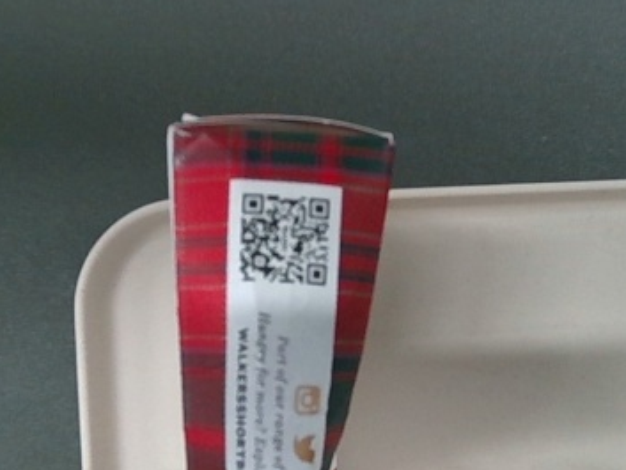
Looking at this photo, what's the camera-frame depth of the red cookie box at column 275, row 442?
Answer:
4.2 inches.
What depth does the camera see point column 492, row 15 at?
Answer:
9.8 inches.
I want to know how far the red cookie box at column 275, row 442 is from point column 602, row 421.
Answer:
6.6 inches.
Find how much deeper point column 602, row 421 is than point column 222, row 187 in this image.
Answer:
4.9 inches.
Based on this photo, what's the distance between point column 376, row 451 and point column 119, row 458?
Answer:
3.3 inches.
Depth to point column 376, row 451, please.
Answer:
8.8 inches.
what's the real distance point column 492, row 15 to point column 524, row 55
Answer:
0.7 inches.
